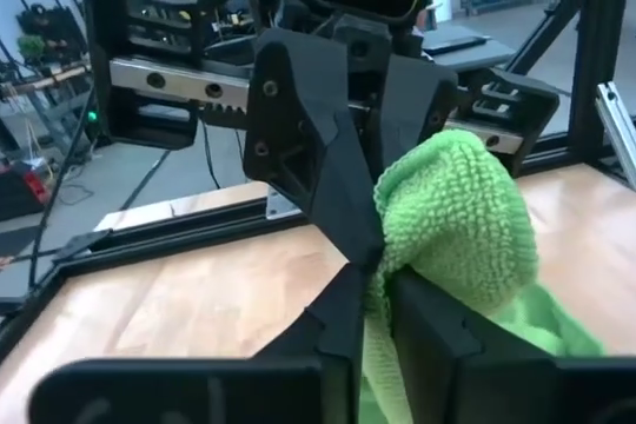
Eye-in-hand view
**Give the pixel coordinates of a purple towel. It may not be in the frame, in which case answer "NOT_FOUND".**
NOT_FOUND

**The towel located at (457, 224) is to the right of the end effector, true? Reply YES or NO. It may not be in the frame, in which case answer "NOT_FOUND".**
YES.

